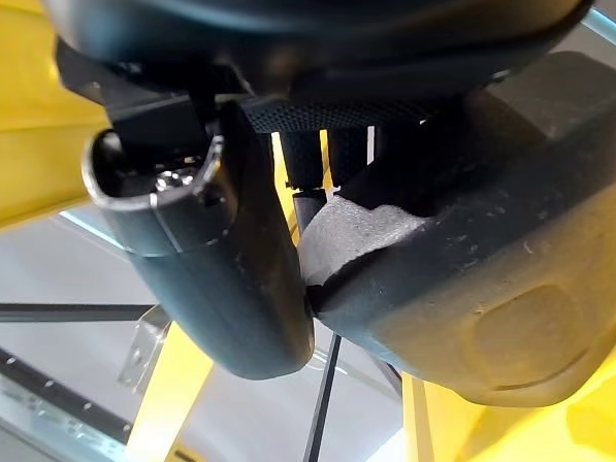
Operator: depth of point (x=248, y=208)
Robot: 2.6 inches
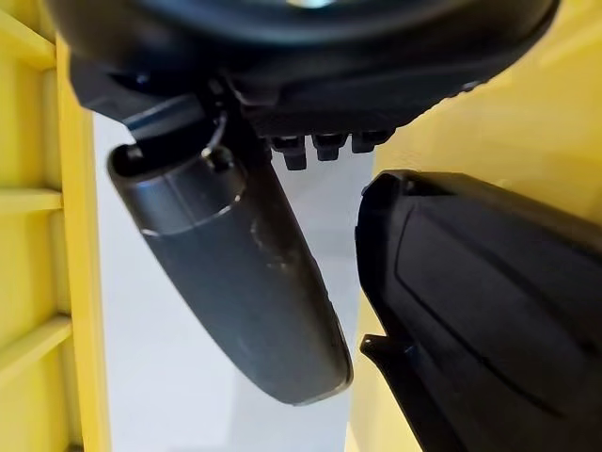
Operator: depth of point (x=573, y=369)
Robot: 3.8 inches
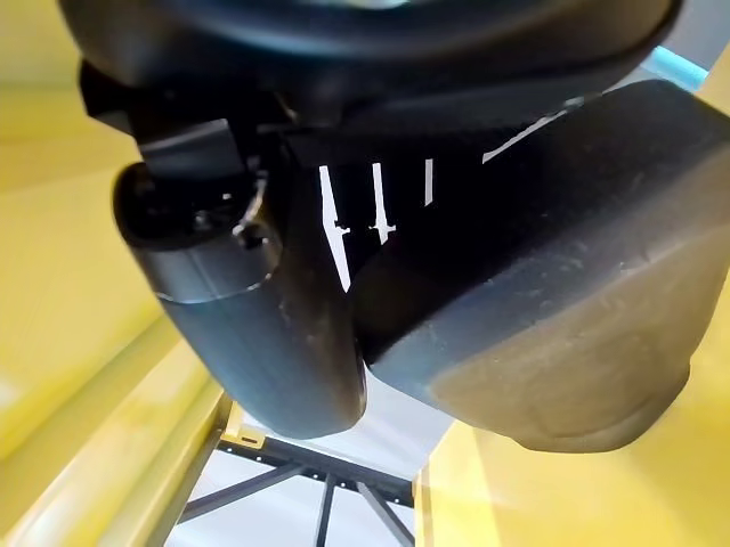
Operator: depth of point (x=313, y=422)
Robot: 3.6 inches
